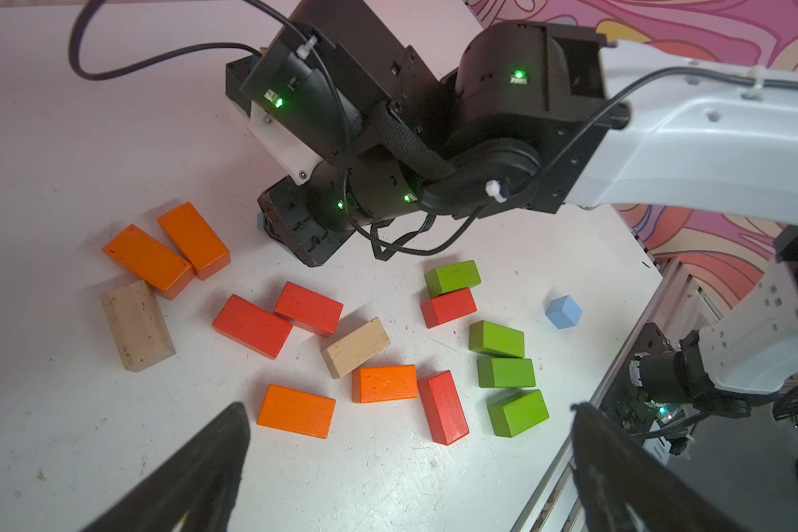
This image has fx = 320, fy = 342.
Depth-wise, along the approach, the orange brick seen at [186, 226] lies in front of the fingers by 20 cm.
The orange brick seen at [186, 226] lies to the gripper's left.
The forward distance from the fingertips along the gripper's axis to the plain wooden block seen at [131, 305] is 14 cm.
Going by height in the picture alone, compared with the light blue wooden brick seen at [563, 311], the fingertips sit lower.
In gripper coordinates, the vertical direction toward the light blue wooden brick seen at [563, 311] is down.
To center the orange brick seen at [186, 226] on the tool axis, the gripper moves 20 cm to the left and 4 cm down.
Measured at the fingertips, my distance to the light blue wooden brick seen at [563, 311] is 41 cm.
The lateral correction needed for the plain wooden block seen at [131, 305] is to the left.
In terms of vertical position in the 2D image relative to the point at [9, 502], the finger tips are further up.
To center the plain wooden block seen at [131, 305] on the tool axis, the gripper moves 22 cm to the left and 7 cm down.
